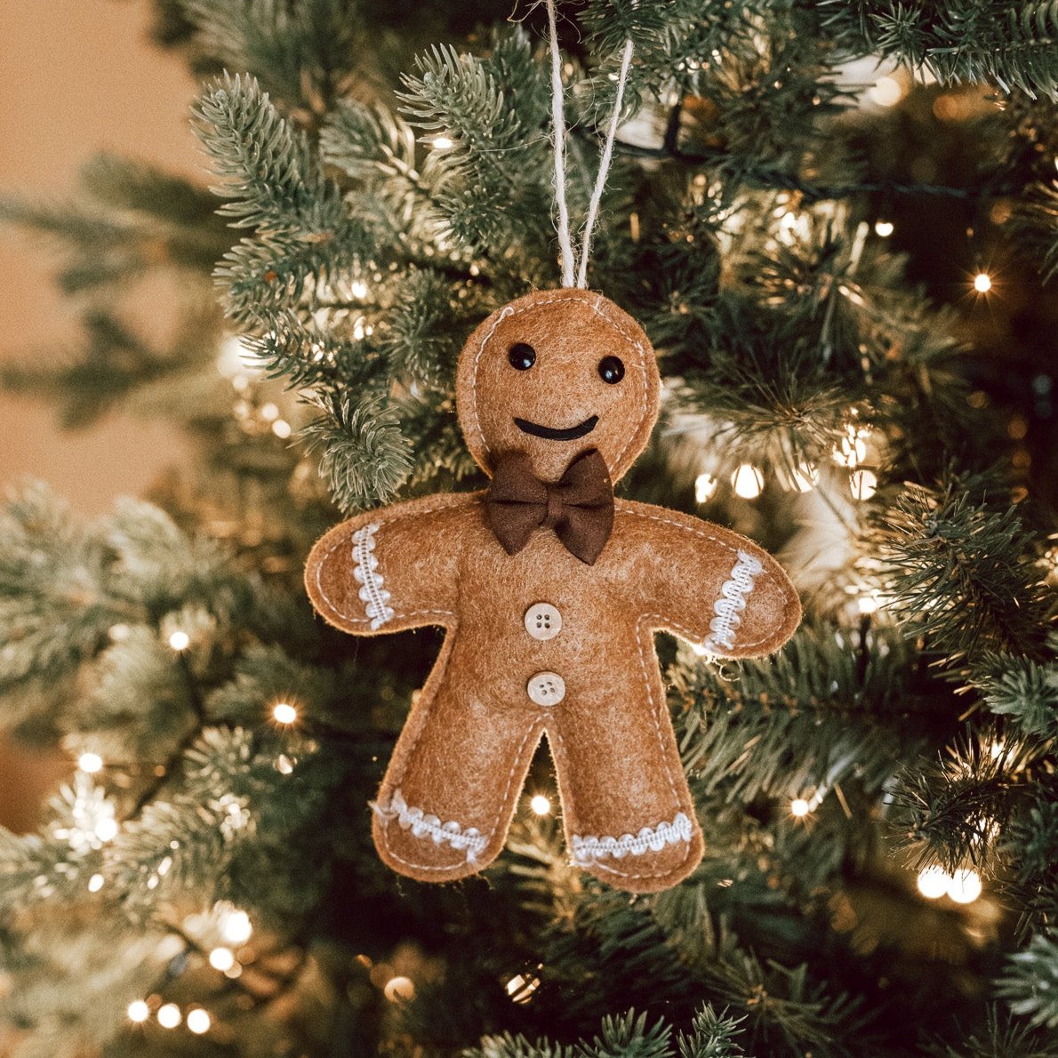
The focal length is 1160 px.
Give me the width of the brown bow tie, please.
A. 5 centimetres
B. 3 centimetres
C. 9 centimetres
B

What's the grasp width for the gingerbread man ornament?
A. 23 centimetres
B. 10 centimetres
B

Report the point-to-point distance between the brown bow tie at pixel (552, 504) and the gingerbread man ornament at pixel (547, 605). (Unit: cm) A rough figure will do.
2 centimetres

